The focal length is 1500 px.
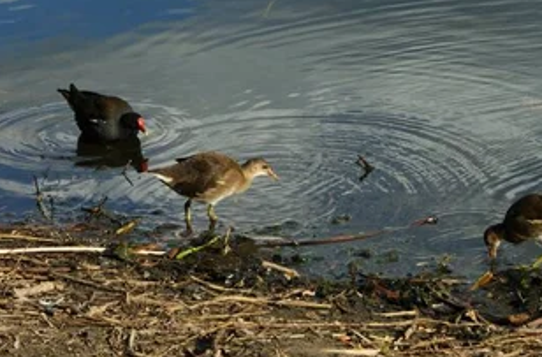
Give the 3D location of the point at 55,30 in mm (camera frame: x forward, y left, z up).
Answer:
(12155, 1762, 1208)

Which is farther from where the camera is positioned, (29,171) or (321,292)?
(29,171)

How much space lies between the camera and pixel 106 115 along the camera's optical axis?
32.4 ft

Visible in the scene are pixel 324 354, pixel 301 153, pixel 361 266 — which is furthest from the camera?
pixel 301 153

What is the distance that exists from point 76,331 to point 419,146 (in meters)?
3.59

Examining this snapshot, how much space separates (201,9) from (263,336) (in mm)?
6510

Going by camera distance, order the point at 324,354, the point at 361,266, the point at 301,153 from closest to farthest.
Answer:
the point at 324,354 < the point at 361,266 < the point at 301,153

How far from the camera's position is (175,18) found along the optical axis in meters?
12.1

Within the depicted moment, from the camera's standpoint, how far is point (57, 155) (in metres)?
10.0

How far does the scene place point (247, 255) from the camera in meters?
7.83

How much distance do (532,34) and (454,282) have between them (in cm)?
446

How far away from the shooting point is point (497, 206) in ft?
27.4

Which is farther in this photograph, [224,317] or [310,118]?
[310,118]

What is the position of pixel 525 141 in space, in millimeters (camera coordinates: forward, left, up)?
(9206, -1553, 227)

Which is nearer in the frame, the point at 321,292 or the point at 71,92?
the point at 321,292

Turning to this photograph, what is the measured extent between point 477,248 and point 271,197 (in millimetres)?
1491

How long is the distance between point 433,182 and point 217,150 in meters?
1.59

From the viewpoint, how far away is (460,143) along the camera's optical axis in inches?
363

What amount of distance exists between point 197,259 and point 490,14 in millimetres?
4814

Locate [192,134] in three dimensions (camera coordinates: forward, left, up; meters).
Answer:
(9.96, 0.52, 0.29)

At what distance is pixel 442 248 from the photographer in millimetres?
7786

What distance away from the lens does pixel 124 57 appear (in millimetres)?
11529

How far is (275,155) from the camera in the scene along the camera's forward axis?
9.34 m
